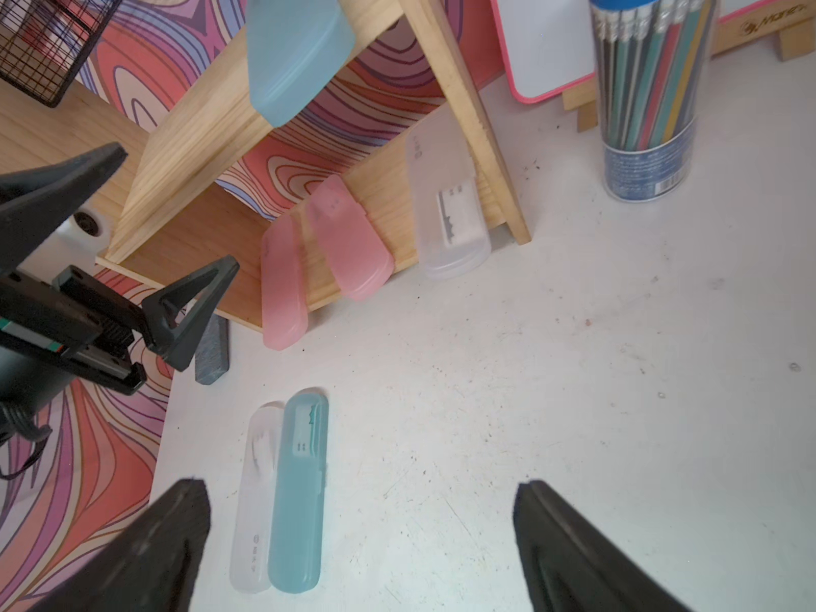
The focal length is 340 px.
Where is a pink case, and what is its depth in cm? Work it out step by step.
Position in the image: (357, 256)
Opposite edges: (323, 252), (370, 223)
Span in the image = √((370 - 323)² + (252 - 223)²) = 55 px
Physical span ≈ 7.7 cm
Distance from the camera = focal length · physical span / span in the image = 340 · 7.7 / 55 = 47.6 cm
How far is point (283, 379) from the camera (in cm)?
56.4
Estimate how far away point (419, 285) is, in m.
0.469
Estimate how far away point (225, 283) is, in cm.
25.4
